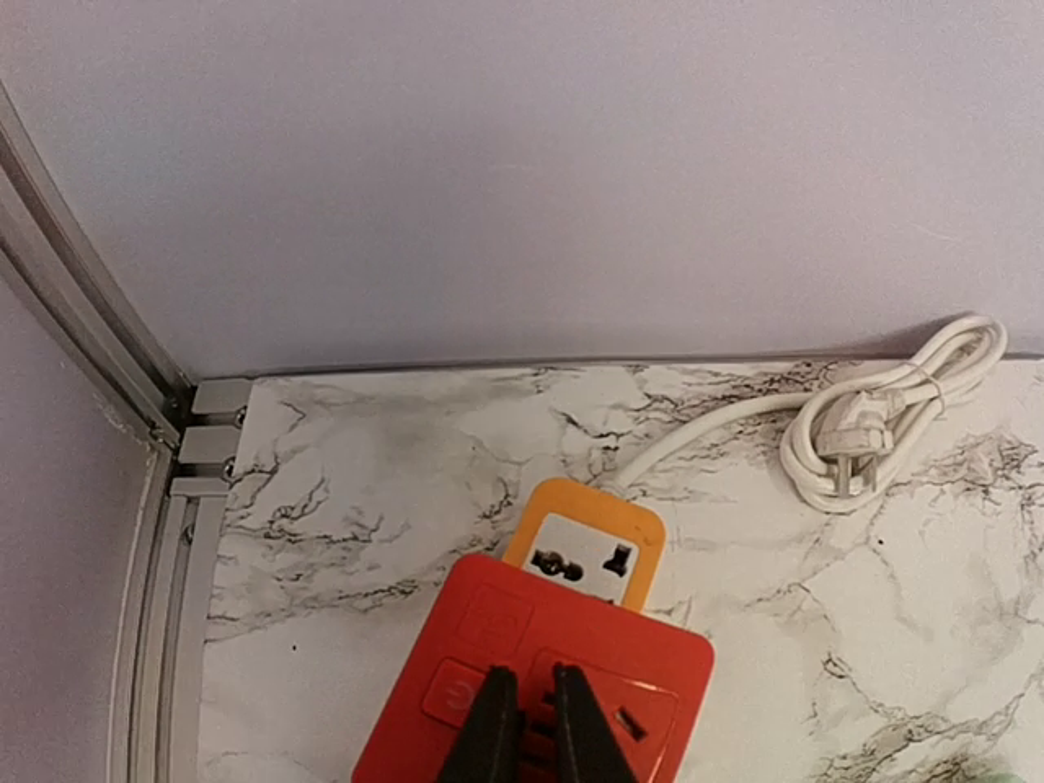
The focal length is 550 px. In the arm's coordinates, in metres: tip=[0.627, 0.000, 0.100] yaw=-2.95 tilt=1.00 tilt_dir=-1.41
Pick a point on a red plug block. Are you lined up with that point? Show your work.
Red plug block: pixel (498, 615)
Where the gripper would land if lowered vertically: (536, 691)
Offset right in the picture ≈ -0.008 m
Offset up in the picture ≈ 0.016 m
Picture right, in the arm's axes = (cos(yaw), sin(yaw)) = (cos(-2.95), sin(-2.95)) = (-0.982, -0.190)
Picture up, in the arm's axes = (-sin(yaw), cos(yaw)) = (0.190, -0.982)
Move = offset right * picture right + offset up * picture up = -0.008 * (-0.982, -0.190) + 0.016 * (0.190, -0.982) = (0.011, -0.014) m
Goal = tip + move = (0.627, 0.000) + (0.011, -0.014) = (0.638, -0.014) m
Distance to move = sqrt(0.011^2 + (-0.014)^2) = 0.018 m
Lined up (within 0.02 m)? 0.018 < 0.02, so yes
